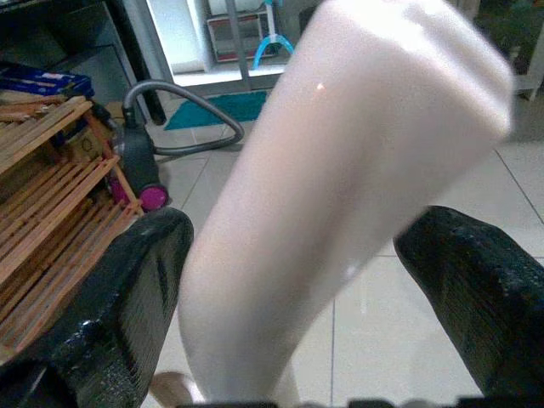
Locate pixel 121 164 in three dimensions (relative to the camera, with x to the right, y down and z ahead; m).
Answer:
(-0.455, -0.115, 1.044)

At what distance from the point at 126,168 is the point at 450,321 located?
110.0 cm

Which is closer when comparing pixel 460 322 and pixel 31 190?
pixel 460 322

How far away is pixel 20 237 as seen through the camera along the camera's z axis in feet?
2.636

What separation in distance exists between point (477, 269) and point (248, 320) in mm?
45

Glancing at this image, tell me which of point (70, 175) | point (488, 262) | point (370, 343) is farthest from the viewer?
point (70, 175)

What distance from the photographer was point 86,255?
0.996 metres

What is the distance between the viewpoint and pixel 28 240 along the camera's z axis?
76.7 cm

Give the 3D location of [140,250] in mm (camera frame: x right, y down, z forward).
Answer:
(-27, 10, 70)

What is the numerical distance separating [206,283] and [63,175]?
1093mm

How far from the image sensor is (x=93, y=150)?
3.745ft

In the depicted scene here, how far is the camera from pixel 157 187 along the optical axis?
3.697 ft

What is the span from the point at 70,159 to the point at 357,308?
0.916 metres

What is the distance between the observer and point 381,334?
2.394ft

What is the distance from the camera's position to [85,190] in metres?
0.888

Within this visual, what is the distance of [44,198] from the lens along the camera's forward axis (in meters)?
0.894

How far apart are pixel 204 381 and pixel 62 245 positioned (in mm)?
1120

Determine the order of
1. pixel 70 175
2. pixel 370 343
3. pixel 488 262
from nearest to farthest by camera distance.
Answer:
pixel 488 262
pixel 370 343
pixel 70 175

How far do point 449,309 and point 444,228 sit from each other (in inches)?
0.74

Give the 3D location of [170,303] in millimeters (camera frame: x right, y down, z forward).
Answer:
(-24, 23, 80)

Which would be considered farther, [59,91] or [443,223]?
[59,91]

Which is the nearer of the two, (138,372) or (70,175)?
(138,372)

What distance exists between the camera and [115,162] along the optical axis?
977mm
